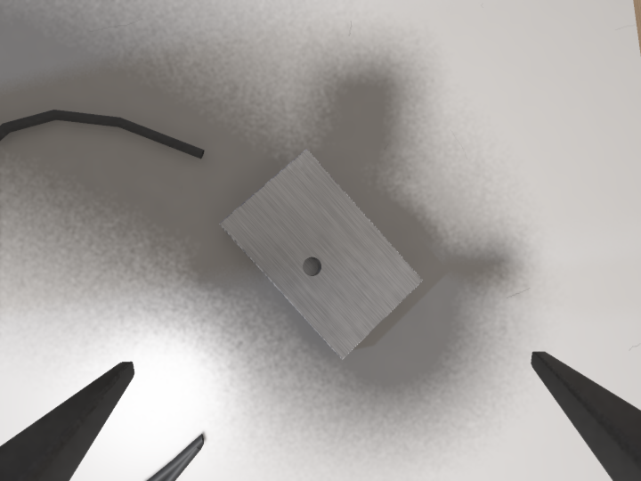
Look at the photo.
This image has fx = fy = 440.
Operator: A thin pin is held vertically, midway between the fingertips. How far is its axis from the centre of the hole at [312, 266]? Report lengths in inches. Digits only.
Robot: 1.0
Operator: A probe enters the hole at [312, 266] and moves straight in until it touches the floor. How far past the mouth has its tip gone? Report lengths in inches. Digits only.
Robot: 0.4
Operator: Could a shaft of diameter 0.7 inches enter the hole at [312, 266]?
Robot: No
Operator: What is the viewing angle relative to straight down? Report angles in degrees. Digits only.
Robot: 10
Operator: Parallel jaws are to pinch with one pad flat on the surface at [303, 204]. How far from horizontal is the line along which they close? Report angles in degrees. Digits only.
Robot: 90
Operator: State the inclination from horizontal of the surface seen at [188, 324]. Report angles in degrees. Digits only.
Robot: 0
